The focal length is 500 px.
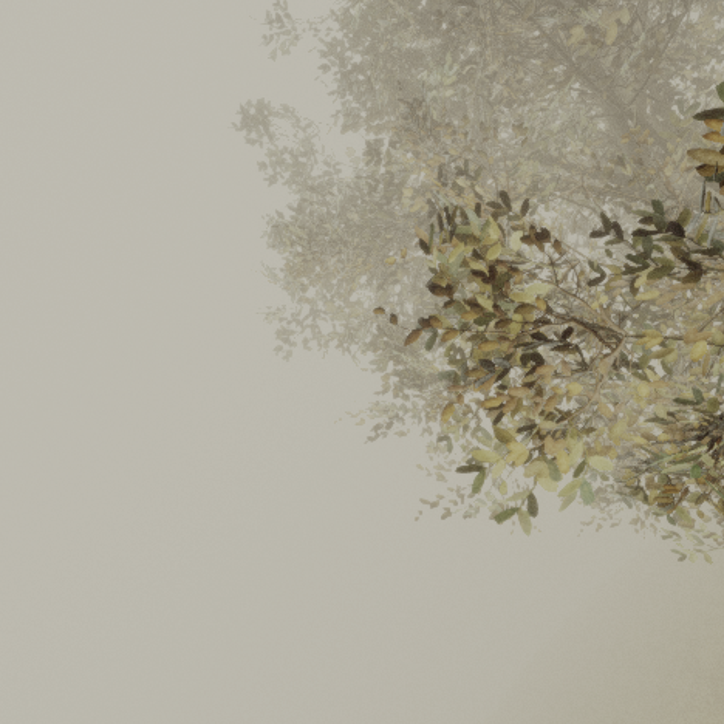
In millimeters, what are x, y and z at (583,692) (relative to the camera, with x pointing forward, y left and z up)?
(25881, -11081, -16378)

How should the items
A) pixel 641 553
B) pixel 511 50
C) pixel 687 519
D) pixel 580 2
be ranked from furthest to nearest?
pixel 641 553
pixel 511 50
pixel 580 2
pixel 687 519

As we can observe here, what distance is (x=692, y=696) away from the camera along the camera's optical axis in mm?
17231

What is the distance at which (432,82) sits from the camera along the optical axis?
18.1 feet

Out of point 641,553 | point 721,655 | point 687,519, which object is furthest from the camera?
point 641,553

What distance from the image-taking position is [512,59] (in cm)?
615

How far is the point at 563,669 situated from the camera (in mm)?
33669

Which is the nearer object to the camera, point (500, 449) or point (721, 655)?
point (500, 449)

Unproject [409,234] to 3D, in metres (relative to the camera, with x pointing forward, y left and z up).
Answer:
(7.27, -0.70, 1.92)

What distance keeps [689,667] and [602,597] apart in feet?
84.7

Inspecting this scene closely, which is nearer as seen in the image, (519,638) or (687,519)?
(687,519)

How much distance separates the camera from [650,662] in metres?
22.9

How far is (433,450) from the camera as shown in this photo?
7.34 meters

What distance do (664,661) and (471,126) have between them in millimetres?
23132

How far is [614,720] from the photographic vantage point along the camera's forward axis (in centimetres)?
1928

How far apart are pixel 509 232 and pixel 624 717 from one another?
23007 mm
